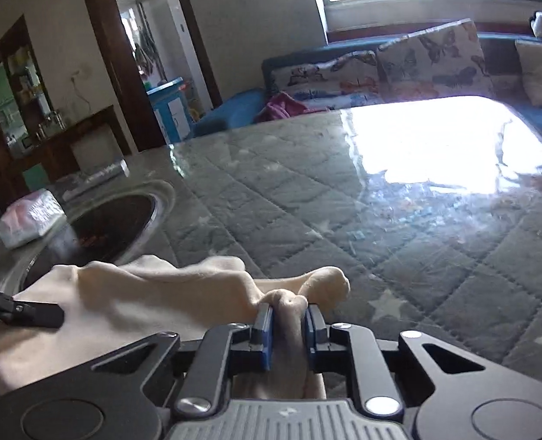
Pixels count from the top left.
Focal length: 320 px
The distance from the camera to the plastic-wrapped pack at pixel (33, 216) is 45 centimeters.
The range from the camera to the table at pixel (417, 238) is 22 centimeters.
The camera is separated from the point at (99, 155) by 258 centimeters.
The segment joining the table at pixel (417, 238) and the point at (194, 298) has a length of 16 centimeters.
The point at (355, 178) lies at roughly 32 centimeters from the camera.
